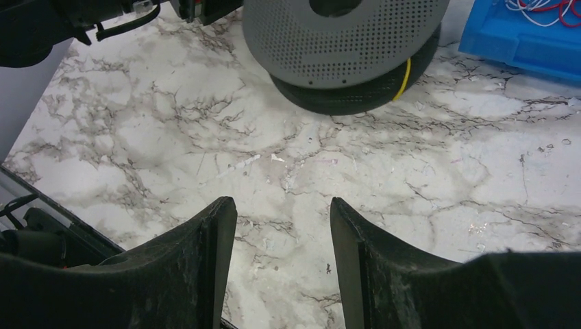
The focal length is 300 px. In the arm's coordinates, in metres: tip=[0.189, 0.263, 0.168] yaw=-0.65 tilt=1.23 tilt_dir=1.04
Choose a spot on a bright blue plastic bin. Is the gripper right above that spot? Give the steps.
Bright blue plastic bin: pixel (539, 49)
Going straight down, the gripper lands at: (342, 236)
Offset right in the picture ≈ 0.174 m
Offset up in the picture ≈ 0.128 m
Picture right, in the arm's axes = (cos(yaw), sin(yaw)) = (cos(-0.65), sin(-0.65)) = (0.796, -0.605)
Picture up, in the arm's axes = (-sin(yaw), cos(yaw)) = (0.605, 0.796)
Move = offset right × picture right + offset up × picture up = 0.174 × (0.796, -0.605) + 0.128 × (0.605, 0.796) = (0.216, -0.003) m
New position = tip + move = (0.189, 0.263) + (0.216, -0.003) = (0.405, 0.260) m
Length of the move = √(0.216² + (-0.003)²) = 0.216 m
Lined up (within 0.02 m)? 0.216 ≥ 0.02, so no
